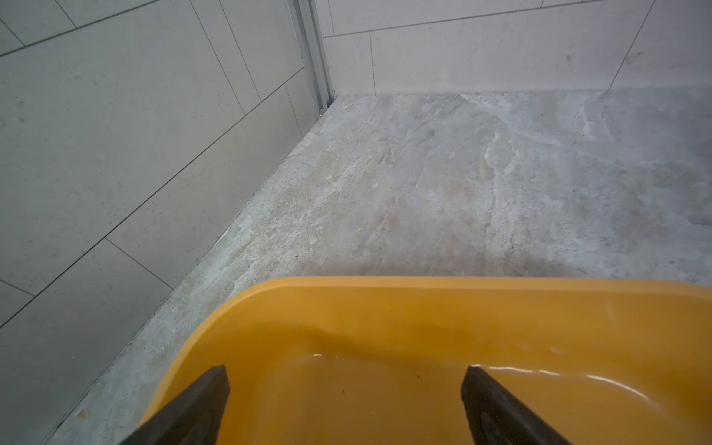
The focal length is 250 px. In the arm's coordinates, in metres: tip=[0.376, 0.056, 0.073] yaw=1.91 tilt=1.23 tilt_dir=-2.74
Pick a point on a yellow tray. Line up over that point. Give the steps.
Yellow tray: at (347, 356)
Where the gripper would land: (362, 415)
Gap right in the image ≈ -0.007 m
Gap up in the image ≈ 0.030 m
Image right, in the arm's axes = (cos(yaw), sin(yaw)) = (cos(1.91), sin(1.91)) = (-0.333, 0.943)
Image up, in the arm's axes = (-sin(yaw), cos(yaw)) = (-0.943, -0.333)
Move = gap right × image right + gap up × image up = -0.007 × (-0.333, 0.943) + 0.030 × (-0.943, -0.333) = (-0.026, -0.017) m
Goal = tip + move = (0.376, 0.056) + (-0.026, -0.017) = (0.350, 0.039) m
Distance to move = √((-0.026)² + (-0.017)²) = 0.031 m
Already lined up (within 0.02 m)? 0.031 ≥ 0.02, so no
